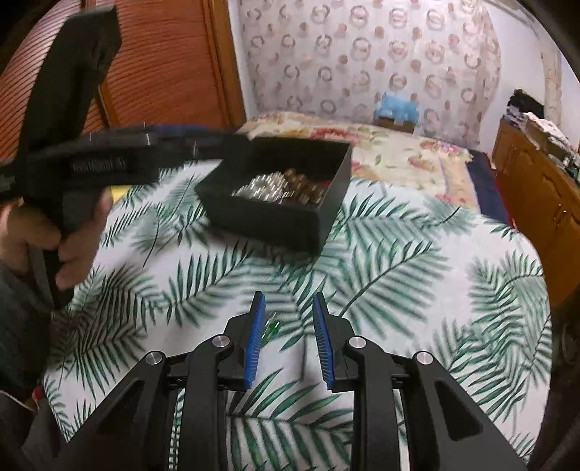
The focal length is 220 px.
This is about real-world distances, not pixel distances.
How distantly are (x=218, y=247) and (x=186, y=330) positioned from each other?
91mm

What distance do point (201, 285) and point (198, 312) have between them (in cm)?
2.8

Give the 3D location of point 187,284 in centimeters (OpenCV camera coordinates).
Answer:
(-9.6, 3.8, 19.4)

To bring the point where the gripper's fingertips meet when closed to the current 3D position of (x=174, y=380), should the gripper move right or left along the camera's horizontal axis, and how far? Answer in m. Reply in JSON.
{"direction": "left", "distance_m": 0.043}

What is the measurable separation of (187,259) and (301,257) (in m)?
0.117

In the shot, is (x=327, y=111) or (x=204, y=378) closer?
(x=204, y=378)

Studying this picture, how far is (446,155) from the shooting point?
88.0 cm

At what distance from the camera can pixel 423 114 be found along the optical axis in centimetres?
140.0

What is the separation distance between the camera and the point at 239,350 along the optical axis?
0.078m

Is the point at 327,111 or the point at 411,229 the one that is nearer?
the point at 411,229

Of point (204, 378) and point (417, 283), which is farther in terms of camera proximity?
point (417, 283)

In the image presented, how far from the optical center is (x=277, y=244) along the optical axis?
209 millimetres

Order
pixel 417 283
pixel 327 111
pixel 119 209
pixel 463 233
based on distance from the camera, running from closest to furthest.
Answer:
pixel 417 283
pixel 463 233
pixel 119 209
pixel 327 111

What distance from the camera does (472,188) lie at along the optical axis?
695 millimetres

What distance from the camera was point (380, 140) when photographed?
3.285 ft

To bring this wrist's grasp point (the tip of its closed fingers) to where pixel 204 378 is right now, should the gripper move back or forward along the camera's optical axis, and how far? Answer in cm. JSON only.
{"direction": "back", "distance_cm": 7.0}

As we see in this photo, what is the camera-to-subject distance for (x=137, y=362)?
0.142 m

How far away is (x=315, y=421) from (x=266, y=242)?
0.529 feet

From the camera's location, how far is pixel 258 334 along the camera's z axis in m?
0.096

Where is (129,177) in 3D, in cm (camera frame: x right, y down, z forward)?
(-6.9, -2.9, 7.5)

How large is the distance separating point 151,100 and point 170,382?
3.577 feet

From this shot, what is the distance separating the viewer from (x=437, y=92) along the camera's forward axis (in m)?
1.195

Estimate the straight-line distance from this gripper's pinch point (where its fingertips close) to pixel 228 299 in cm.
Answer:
7.3

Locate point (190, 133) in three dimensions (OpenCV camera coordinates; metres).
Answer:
(-0.050, -0.056, 0.095)

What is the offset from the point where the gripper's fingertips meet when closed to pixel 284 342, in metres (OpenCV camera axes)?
(-0.004, 0.035, 0.022)

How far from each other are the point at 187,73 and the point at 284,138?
104.3 centimetres

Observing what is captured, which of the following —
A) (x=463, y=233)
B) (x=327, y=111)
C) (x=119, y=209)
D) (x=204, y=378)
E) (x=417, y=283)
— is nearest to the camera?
(x=204, y=378)
